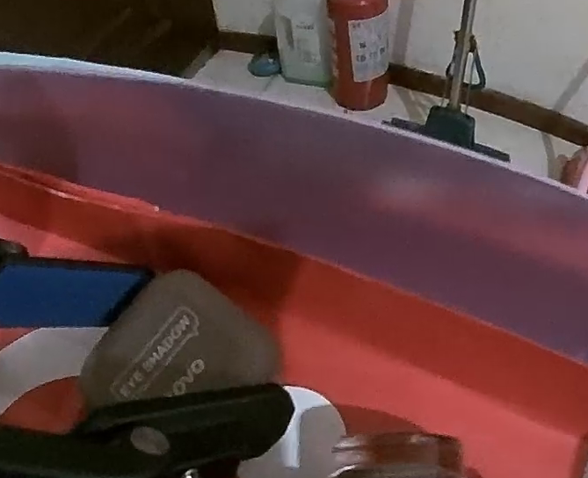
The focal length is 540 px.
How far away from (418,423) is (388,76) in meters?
1.214

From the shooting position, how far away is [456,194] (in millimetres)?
106

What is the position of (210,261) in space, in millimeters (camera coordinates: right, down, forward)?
(-24, 6, 154)

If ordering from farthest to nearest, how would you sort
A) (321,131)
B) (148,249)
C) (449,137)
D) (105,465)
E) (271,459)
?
(449,137)
(148,249)
(271,459)
(321,131)
(105,465)

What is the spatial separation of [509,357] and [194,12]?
1382 millimetres

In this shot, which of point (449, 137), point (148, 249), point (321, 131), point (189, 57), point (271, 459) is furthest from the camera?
point (189, 57)

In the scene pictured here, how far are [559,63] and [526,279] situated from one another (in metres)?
1.075

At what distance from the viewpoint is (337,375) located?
0.141 m

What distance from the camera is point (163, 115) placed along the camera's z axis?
13.2 centimetres

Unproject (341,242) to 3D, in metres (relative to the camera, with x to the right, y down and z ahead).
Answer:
(0.012, 0.001, 0.134)

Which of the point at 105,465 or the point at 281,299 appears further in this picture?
the point at 281,299

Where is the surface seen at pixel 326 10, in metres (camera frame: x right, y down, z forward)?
(0.048, -0.516, 1.139)

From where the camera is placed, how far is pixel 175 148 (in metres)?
0.139

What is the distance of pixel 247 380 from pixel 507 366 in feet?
0.211

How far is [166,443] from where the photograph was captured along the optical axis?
8.3 centimetres

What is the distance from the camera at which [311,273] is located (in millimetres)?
137

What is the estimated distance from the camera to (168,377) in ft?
0.436

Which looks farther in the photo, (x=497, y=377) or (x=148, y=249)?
(x=148, y=249)

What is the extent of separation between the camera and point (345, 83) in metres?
1.174

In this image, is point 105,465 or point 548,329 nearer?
point 105,465

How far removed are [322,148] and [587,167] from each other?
3.275 ft

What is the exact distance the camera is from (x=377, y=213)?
4.76 inches

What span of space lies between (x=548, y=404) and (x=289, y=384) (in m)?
0.069
